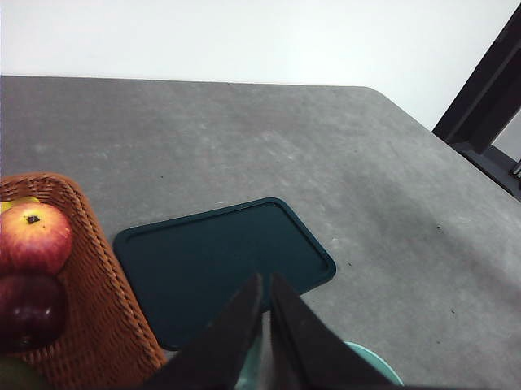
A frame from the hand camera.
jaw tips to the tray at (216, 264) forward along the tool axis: 30.4 cm
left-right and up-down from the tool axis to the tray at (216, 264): 6.5 cm to the left and 17.6 cm down
